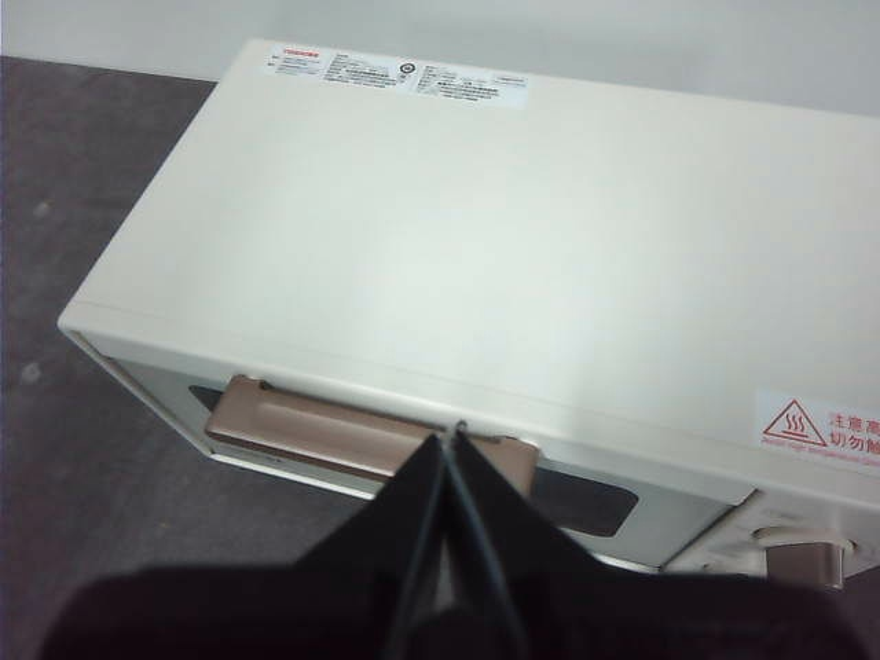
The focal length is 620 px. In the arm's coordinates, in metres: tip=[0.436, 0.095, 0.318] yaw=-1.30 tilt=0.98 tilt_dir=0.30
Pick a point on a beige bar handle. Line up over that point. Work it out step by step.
Beige bar handle: pixel (359, 440)
Going straight down, the gripper lands at: (454, 561)
Error right in the image ≈ -0.039 m
Error up in the image ≈ 0.048 m
Image right, in the arm's axes = (cos(yaw), sin(yaw)) = (cos(-1.30), sin(-1.30)) = (0.267, -0.964)
Image up, in the arm's axes = (-sin(yaw), cos(yaw)) = (0.964, 0.267)
Move = error right × image right + error up × image up = -0.039 × (0.267, -0.964) + 0.048 × (0.964, 0.267) = (0.036, 0.050) m
New position = tip + move = (0.436, 0.095) + (0.036, 0.050) = (0.472, 0.145) m
Distance to move = √(0.036² + 0.050²) = 0.062 m
Lined up before the move (within 0.02 m)? 0.062 ≥ 0.02, so no
